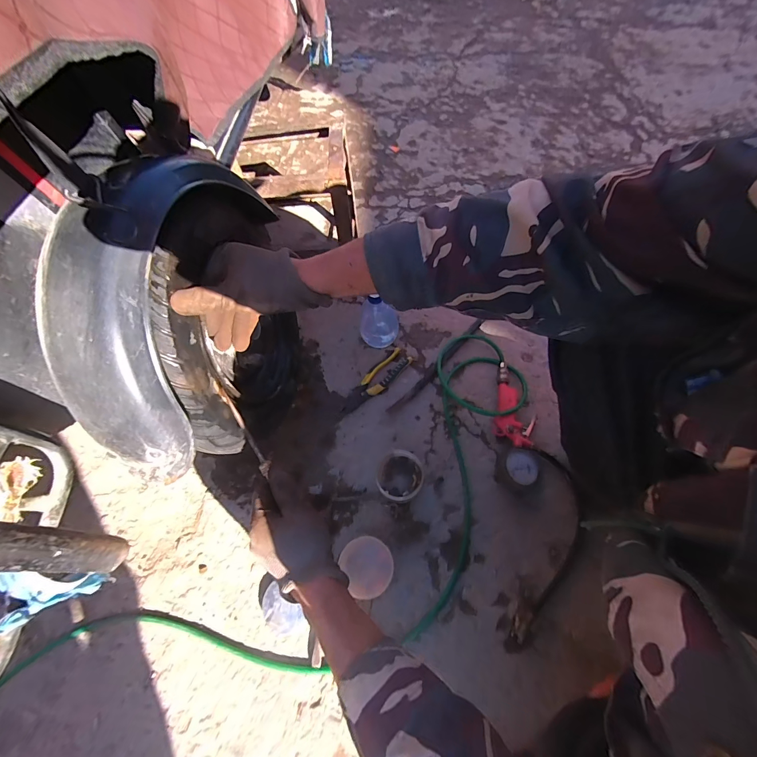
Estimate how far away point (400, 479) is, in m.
0.594
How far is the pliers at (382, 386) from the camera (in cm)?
72.2
